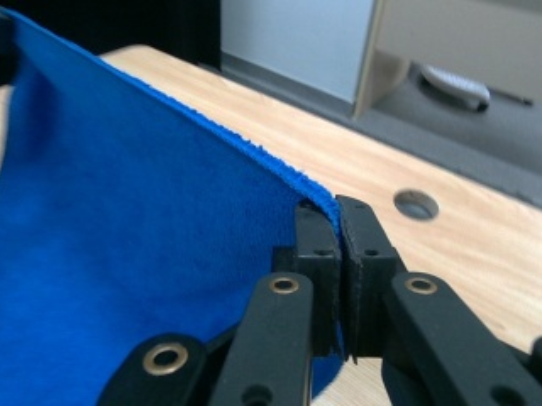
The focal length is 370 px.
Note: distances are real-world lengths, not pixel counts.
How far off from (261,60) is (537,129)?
4.434 feet

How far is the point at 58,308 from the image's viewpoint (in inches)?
10.20

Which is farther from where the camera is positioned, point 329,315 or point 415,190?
point 415,190

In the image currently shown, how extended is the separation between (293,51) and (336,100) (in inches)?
11.48

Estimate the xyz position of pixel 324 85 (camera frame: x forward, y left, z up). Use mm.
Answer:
(1650, -244, 532)

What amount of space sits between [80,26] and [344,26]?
3.088ft

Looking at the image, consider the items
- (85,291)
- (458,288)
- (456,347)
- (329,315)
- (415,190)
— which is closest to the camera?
(456,347)

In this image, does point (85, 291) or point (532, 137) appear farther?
point (532, 137)

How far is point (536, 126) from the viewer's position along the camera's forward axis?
1.651 m

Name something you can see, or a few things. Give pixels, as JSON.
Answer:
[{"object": "cloth", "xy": [109, 254]}]

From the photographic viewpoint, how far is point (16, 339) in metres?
0.247

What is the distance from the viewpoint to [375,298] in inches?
2.93

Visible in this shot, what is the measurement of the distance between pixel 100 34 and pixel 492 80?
1376 millimetres

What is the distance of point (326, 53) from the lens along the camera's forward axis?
61.21 inches

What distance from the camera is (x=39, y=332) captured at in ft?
0.821

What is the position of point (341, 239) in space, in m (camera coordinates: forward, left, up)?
(0.090, -0.017, -0.009)

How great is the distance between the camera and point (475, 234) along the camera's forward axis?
14.34 inches

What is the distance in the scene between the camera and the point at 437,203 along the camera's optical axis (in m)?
0.396
